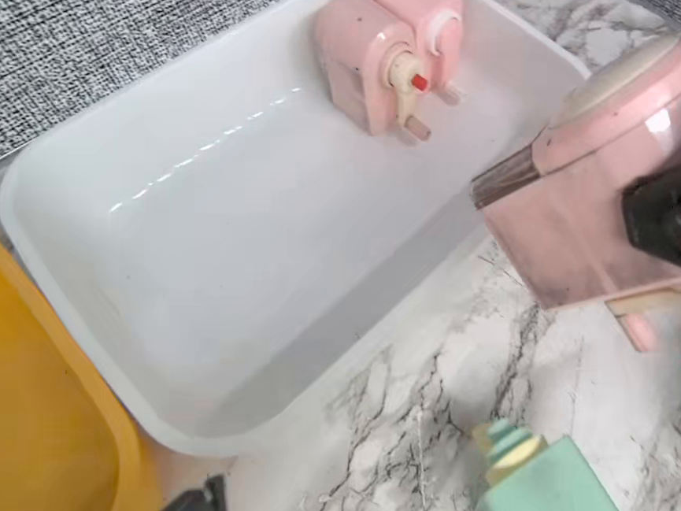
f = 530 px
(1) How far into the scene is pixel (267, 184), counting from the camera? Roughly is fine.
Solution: Roughly 0.41 m.
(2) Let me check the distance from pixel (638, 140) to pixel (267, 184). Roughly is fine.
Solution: It comes to 0.32 m.
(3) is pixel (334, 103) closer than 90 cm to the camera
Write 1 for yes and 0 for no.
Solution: 1
